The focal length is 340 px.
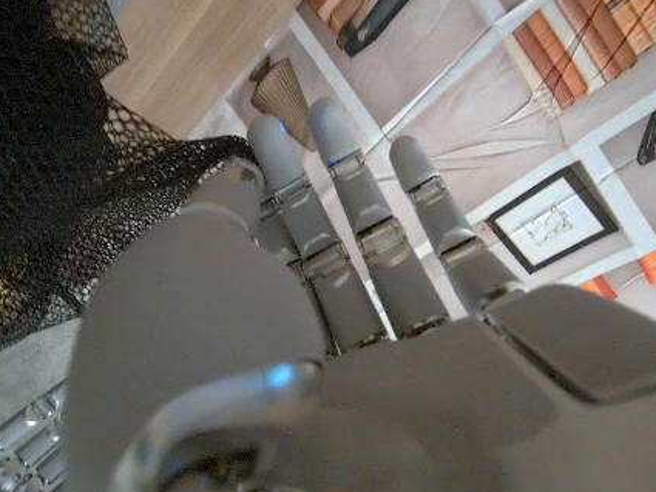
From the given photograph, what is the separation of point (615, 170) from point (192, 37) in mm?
489

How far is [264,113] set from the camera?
1.652 ft

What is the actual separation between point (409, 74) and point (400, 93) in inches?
0.84

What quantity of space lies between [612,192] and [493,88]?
179 millimetres

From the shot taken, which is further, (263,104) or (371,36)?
(263,104)

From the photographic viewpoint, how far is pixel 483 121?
44.6 centimetres

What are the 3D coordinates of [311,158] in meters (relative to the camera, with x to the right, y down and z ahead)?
(-0.027, -0.119, 0.511)

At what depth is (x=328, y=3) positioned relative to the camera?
442mm

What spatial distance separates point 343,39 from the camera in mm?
450

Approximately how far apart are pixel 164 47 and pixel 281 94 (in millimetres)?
195

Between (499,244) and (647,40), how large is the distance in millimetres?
236

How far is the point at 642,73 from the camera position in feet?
1.31

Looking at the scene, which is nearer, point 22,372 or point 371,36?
point 371,36

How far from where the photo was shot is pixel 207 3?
1.032 ft

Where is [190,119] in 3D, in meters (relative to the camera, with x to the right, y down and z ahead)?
(-0.204, -0.171, 0.494)

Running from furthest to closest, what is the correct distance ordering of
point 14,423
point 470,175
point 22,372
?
point 22,372 > point 470,175 > point 14,423

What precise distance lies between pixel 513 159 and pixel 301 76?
0.29 meters

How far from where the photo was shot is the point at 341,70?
0.46 metres

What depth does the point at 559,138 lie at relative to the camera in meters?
0.43

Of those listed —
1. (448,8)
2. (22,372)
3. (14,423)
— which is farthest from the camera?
(22,372)

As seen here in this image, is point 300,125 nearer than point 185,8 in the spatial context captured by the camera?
No

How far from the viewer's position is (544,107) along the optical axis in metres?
0.43

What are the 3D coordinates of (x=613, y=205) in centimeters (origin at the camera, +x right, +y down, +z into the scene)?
(33.8, -4.3, 44.7)
